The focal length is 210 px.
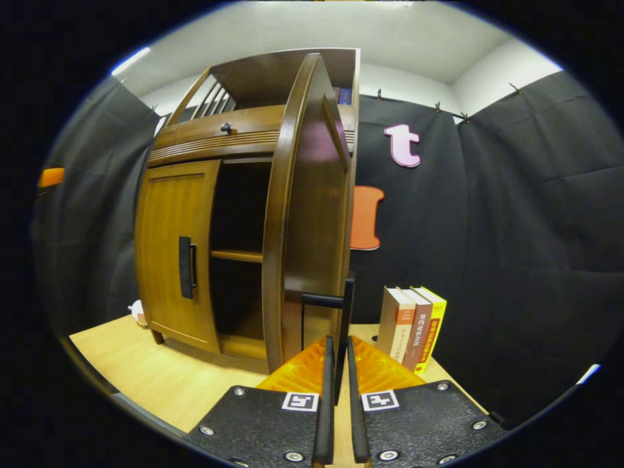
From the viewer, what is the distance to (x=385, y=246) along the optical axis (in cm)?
99.4

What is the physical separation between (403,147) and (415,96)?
862 millimetres

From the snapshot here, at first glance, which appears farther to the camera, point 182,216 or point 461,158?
point 461,158

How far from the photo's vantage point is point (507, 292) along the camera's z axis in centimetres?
58.7

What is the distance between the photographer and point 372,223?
1.005 metres

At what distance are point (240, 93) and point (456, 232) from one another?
56.76 inches

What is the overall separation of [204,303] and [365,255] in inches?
30.93

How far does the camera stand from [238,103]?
0.895 meters

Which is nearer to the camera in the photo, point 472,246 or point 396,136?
point 472,246

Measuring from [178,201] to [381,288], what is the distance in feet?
3.202

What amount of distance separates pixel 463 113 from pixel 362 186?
1.096 meters

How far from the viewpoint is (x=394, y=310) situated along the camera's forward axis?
494mm

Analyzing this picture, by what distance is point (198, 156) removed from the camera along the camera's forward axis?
0.436 metres

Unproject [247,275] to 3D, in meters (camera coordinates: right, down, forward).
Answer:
(-0.279, 0.199, 0.853)

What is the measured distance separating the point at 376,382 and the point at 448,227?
112.0cm

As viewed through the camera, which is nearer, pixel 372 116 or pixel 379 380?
pixel 379 380

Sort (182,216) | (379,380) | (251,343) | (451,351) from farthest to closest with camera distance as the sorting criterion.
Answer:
(451,351) → (251,343) → (182,216) → (379,380)

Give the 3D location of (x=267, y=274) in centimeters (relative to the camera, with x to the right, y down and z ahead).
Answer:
(-3.1, 3.1, 13.8)

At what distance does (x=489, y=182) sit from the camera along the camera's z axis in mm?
786

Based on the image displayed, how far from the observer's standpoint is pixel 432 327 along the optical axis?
436mm

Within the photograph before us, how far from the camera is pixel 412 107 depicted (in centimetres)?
101.5

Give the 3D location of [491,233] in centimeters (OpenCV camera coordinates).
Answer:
(89.5, -1.2, 75.8)

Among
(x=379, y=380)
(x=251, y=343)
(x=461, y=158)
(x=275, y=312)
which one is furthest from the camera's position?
(x=461, y=158)
